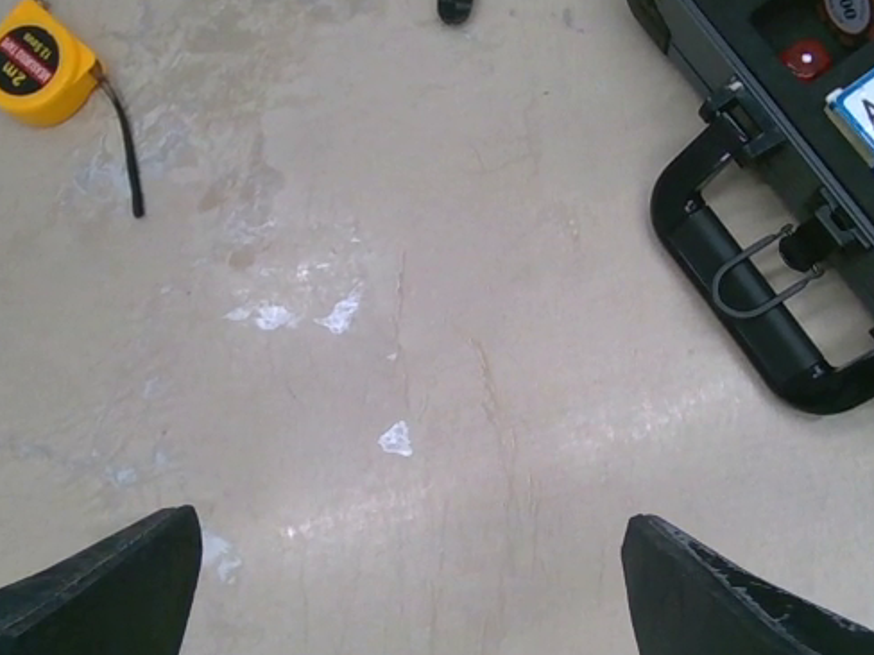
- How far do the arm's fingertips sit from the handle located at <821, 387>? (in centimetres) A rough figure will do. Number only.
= 26
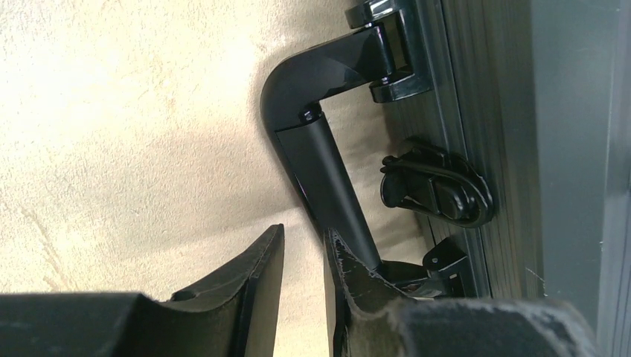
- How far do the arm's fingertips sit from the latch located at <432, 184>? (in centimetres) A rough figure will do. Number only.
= 6
